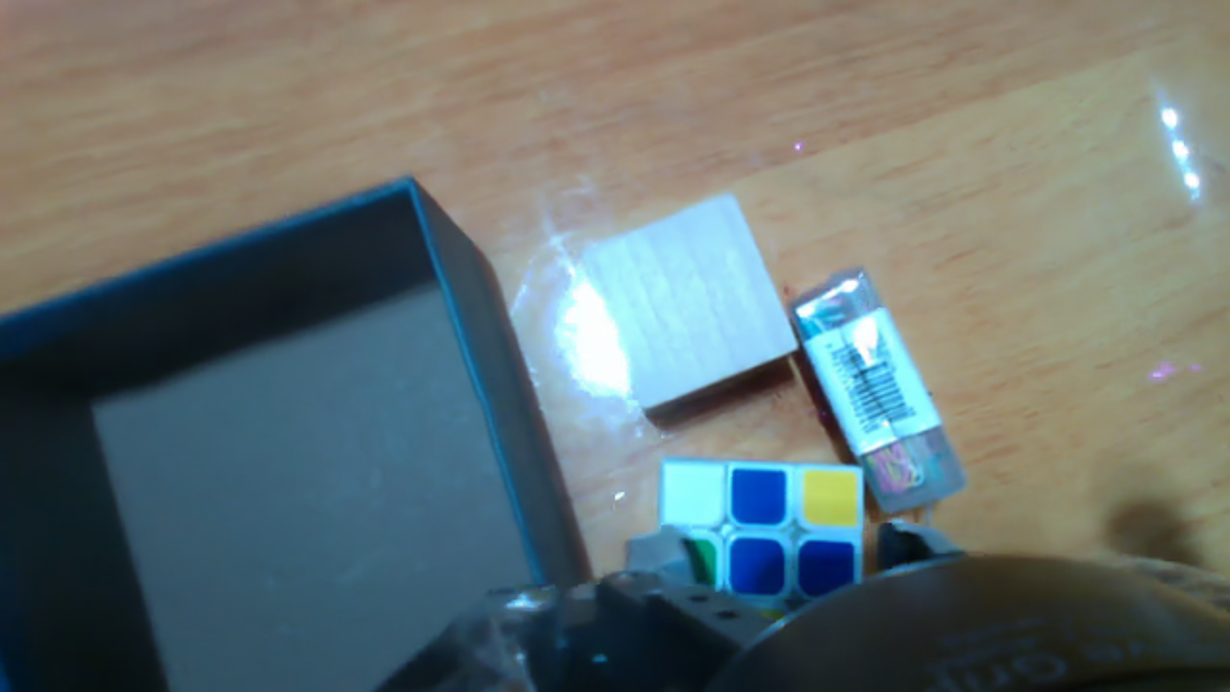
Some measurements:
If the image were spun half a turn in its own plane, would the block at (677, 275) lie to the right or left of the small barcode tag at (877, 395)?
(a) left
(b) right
b

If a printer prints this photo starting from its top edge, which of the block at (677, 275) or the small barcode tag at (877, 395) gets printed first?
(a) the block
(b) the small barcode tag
a

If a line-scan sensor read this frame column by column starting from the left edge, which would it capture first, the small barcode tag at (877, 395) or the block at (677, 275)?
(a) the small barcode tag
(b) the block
b

